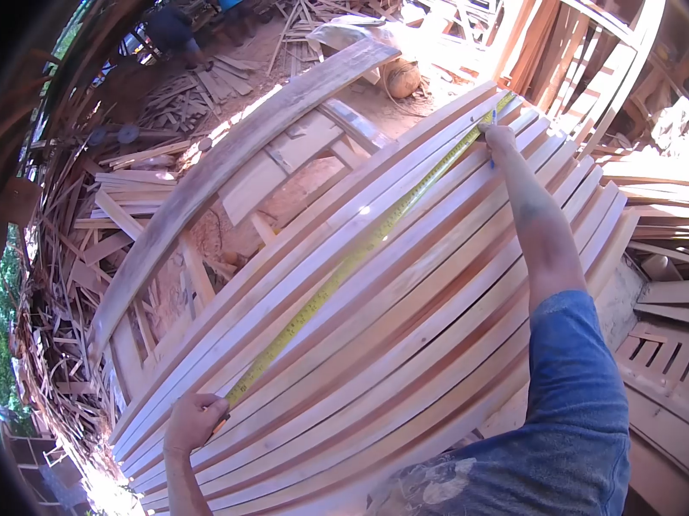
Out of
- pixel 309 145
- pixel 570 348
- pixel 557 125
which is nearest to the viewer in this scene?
pixel 570 348

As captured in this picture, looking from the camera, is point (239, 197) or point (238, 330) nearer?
point (238, 330)

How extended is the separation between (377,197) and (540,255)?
0.34 m

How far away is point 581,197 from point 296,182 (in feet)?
5.45

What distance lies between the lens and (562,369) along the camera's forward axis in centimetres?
16.3

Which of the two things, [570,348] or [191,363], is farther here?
[191,363]

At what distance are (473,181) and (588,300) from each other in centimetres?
34.1

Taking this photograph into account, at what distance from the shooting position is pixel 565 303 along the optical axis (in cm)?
20.5

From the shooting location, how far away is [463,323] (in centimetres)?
41.4

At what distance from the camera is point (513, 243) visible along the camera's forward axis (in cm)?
42.3

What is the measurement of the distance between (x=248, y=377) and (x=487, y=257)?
0.45 metres

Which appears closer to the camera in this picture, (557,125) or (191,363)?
(191,363)

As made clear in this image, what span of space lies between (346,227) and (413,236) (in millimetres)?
136

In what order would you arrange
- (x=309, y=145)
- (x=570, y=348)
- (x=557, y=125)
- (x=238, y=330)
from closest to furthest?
(x=570, y=348), (x=238, y=330), (x=309, y=145), (x=557, y=125)

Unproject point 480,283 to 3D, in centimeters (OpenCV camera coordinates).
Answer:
(24.0, 4.5, 42.2)

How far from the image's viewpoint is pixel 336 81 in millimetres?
793

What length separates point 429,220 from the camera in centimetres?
48.3

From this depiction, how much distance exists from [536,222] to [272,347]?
0.42 m

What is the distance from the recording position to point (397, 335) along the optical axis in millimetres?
440

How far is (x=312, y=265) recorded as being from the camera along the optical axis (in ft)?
1.74

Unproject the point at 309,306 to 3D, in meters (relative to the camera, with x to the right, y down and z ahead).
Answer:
(-0.053, 0.071, 0.388)

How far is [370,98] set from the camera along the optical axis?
67.57 inches

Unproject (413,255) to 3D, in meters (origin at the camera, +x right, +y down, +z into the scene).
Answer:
(0.125, -0.005, 0.472)
